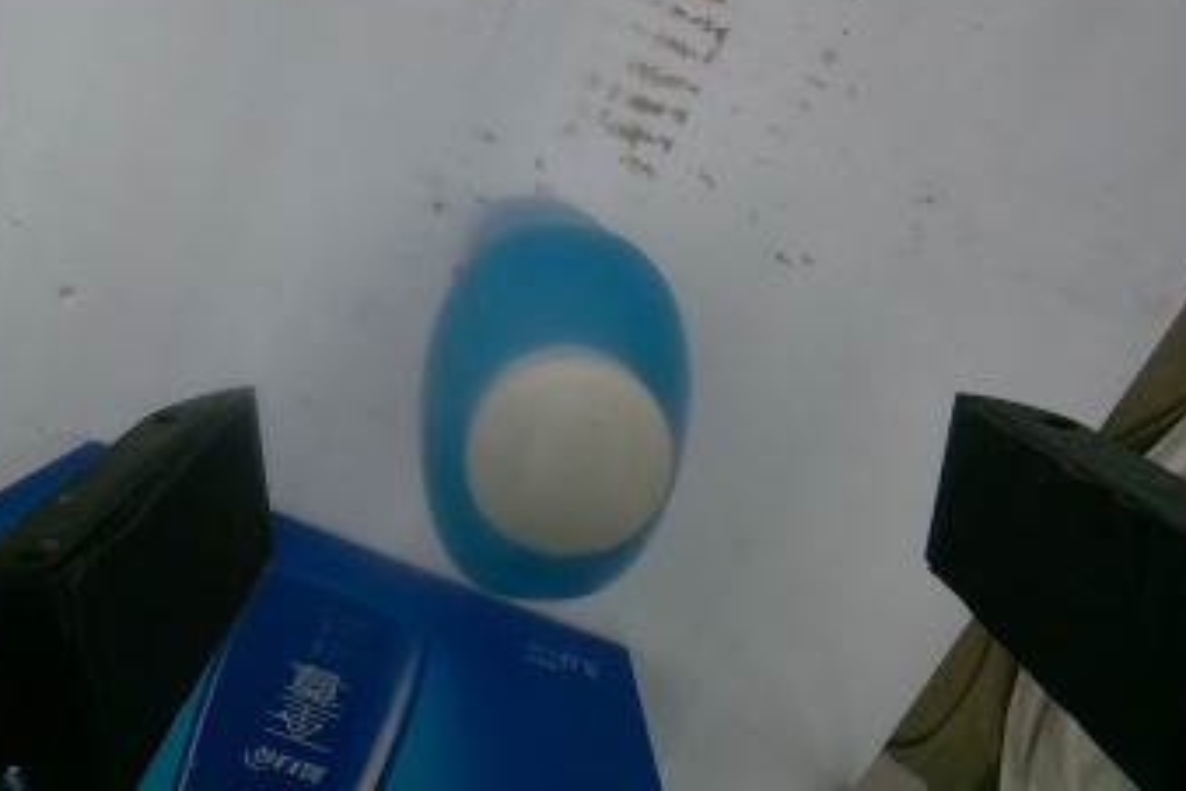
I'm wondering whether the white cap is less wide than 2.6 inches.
Yep.
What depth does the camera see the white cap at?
4.6 inches.
